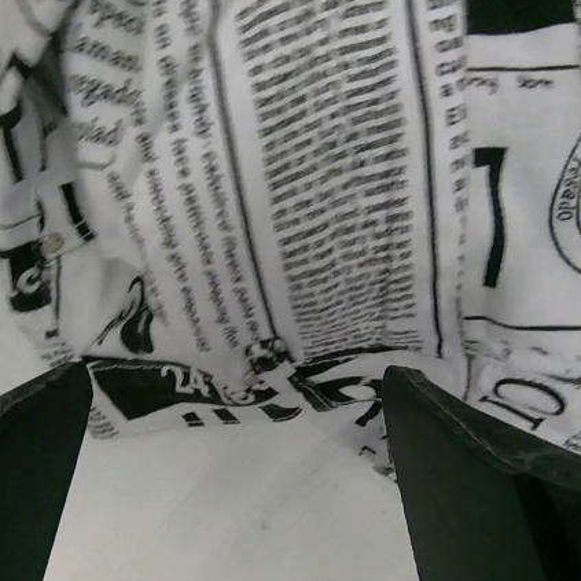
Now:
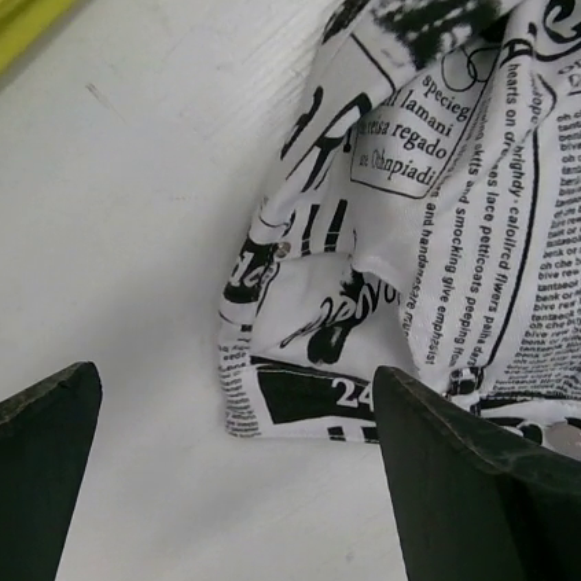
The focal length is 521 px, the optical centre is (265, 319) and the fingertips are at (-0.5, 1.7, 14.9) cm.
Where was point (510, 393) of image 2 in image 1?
[328, 355]
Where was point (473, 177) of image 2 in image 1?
[144, 128]
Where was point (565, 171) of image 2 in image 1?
[257, 87]
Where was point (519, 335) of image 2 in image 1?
[286, 301]
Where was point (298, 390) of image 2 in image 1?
[136, 384]
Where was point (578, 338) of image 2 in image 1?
[357, 288]
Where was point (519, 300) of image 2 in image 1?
[263, 262]
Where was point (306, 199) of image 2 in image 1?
[46, 183]
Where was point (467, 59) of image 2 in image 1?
out of view
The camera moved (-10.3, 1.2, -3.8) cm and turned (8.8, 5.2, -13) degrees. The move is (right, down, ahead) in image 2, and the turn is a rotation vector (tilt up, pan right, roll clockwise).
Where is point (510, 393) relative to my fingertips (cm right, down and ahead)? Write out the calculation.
Same point in image 1: (328, 355)
Lens distortion: small
With the camera's turn undone = (328, 355) rotated by (-8.8, -5.2, 13) degrees = (263, 444)
Shift in x = 263 − 510 = -247 px
Pixels from centre = 263 − 265 = -2 px
Depth = (focal length × move right − pixels from centre × move ahead) ÷ shift = (521 × (-10.3) − (-2) × (-3.8)) ÷ (-247) = (-5366.3 − 7.6) ÷ (-247) = -5373.9 ÷ (-247) = 21.8 cm
Right of the camera = (x − centre x) × depth ÷ focal length = (510 − 265) × 21.8 ÷ 521 = 10.3 cm
Down from the camera = (y − centre y) × depth ÷ focal length = (393 − 319) × 21.8 ÷ 521 = 3.1 cm
From the fingertips = (right, down, depth) − fingertips = (10.3, 3.1, 21.8) − (-0.5, 1.7, 14.9) = (10.8, 1.4, 6.9) cm
Between the fingers? no
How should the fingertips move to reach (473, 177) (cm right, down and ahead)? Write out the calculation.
Same point in image 1: (144, 128)
Lens distortion: small
With the camera's turn undone = (144, 128) rotated by (-8.8, -5.2, 13) degrees = (137, 184)
Shift in x = 137 − 473 = -336 px
Pixels from centre = 137 − 265 = -128 px
Depth = (focal length × move right − pixels from centre × move ahead) ÷ shift = (521 × (-10.3) − (-128) × (-3.8)) ÷ (-336) = (-5366.3 − 486.4) ÷ (-336) = -5852.7 ÷ (-336) = 17.4 cm
Right of the camera = (x − centre x) × depth ÷ focal length = (473 − 265) × 17.4 ÷ 521 = 6.9 cm
Down from the camera = (y − centre y) × depth ÷ focal length = (177 − 319) × 17.4 ÷ 521 = -4.7 cm
From the fingertips = (right, down, depth) − fingertips = (6.9, -4.7, 17.4) − (-0.5, 1.7, 14.9) = (7.4, -6.4, 2.5) cm
Between the fingers? no
